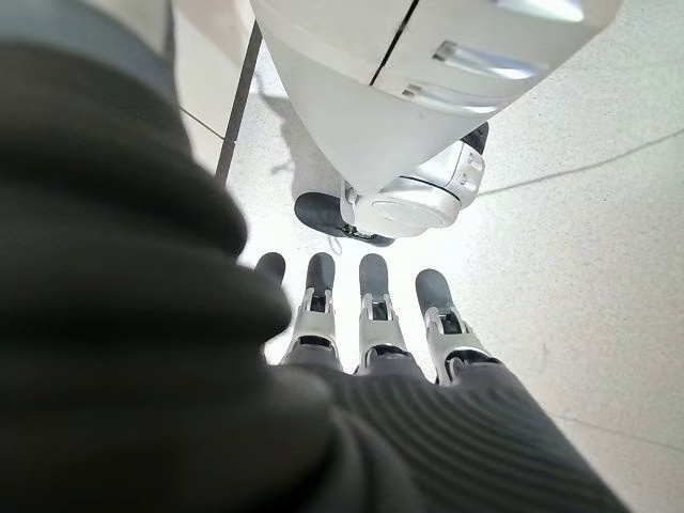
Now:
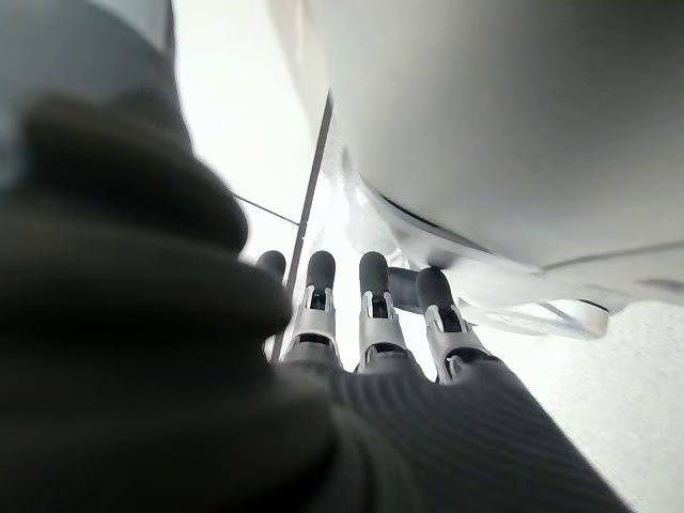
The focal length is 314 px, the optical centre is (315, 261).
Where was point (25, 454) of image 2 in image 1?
on the gripper
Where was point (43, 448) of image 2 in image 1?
on the gripper
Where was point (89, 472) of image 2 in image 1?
on the gripper
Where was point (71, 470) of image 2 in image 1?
on the gripper
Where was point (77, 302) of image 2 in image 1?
on the gripper
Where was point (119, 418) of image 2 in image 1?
on the gripper
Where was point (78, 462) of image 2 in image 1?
on the gripper
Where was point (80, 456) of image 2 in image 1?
on the gripper
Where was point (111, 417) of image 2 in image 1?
on the gripper
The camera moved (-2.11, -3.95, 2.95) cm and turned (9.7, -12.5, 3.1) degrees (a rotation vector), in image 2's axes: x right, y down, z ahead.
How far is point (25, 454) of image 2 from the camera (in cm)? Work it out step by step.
In image 1: it moves with the camera, so can't triangulate
Depth ≈ 3.6 cm
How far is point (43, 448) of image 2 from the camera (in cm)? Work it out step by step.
In image 1: it moves with the camera, so can't triangulate
Depth ≈ 3.7 cm
